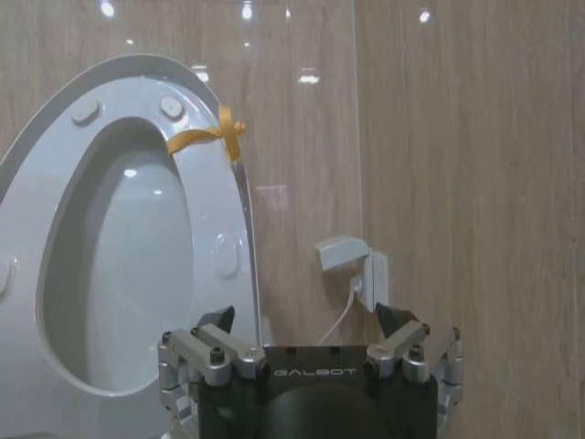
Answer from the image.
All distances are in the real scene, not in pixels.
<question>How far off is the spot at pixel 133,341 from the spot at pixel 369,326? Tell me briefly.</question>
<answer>Close to 19.9 in.</answer>
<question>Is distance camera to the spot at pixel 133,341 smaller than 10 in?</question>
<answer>no</answer>
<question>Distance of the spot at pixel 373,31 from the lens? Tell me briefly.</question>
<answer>Somewhere near 27.6 in.</answer>
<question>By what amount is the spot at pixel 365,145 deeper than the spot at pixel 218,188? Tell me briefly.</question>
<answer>Just about 12.5 in.</answer>
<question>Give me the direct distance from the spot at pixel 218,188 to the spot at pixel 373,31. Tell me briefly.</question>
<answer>Roughly 20.0 in in a straight line.</answer>
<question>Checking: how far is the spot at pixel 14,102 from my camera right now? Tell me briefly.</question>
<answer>26.7 in or so.</answer>
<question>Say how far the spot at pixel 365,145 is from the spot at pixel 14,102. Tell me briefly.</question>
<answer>Looks like 32.8 in.</answer>
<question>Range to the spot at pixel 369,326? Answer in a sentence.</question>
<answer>I'd say 28.0 in.</answer>
